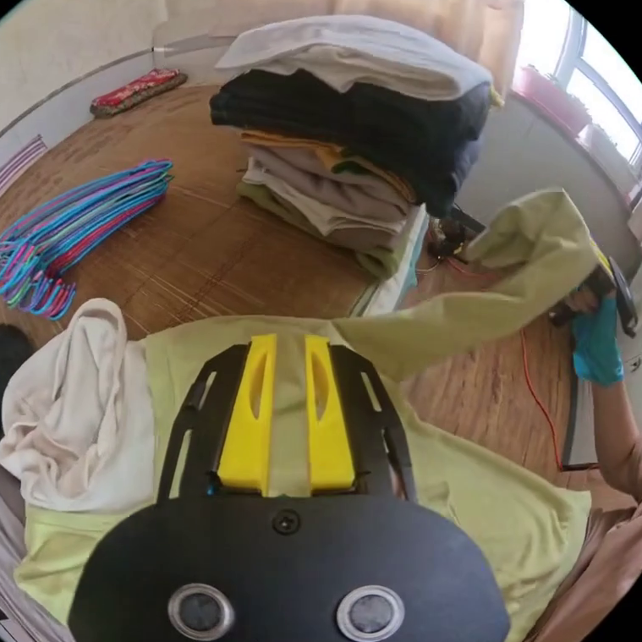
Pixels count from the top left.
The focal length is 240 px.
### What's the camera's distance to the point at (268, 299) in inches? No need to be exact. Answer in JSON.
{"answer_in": 13}

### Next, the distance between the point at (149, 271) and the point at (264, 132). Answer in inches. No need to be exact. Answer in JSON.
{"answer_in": 11}

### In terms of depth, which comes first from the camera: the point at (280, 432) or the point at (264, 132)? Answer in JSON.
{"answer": "point at (280, 432)"}

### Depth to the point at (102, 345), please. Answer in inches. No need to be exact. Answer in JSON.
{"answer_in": 9}

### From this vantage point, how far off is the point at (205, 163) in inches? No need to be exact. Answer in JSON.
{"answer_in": 19}

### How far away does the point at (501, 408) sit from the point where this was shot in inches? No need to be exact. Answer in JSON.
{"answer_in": 37}

